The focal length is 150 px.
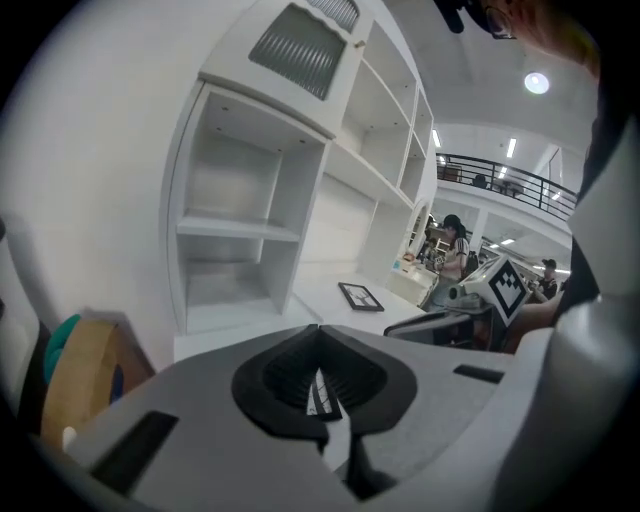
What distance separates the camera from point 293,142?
33.2cm

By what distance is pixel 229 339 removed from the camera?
29.9 cm

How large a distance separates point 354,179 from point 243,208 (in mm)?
459

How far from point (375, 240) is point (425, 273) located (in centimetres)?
127.0

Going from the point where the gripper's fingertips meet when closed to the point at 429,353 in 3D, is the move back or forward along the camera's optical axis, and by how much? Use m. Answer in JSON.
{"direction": "back", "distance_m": 0.057}

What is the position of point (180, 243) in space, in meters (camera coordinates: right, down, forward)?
(-0.276, -0.021, 0.236)

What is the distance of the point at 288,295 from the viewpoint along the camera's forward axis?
414mm

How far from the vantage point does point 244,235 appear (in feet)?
0.904

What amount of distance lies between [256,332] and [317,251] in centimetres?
50.2

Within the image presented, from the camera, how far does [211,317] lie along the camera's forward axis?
0.330 meters

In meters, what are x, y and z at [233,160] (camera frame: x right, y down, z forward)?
(-0.266, -0.290, 0.386)

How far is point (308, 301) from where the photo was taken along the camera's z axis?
1.789 feet

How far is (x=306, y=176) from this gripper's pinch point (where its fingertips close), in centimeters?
35.2

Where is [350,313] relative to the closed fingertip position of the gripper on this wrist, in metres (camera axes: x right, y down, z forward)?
(0.109, 0.173, 0.438)

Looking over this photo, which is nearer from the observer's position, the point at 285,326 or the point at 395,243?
the point at 285,326

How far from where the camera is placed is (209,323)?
12.26 inches

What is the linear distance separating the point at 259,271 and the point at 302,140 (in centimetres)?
46.6

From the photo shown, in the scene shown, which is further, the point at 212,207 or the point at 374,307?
the point at 374,307

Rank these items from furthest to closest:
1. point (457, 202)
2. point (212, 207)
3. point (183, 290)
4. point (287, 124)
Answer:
point (457, 202), point (212, 207), point (183, 290), point (287, 124)

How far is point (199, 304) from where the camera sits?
0.348 m

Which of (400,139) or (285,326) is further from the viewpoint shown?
(400,139)

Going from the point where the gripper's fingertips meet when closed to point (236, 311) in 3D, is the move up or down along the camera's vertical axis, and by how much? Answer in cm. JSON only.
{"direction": "down", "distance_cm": 11.0}

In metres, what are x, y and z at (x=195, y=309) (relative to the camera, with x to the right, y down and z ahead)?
(-0.335, 0.149, 0.326)

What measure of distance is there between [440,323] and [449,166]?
5710mm

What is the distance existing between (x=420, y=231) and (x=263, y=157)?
2307 mm

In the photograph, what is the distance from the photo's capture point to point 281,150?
408 mm

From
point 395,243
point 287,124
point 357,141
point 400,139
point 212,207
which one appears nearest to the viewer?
point 287,124
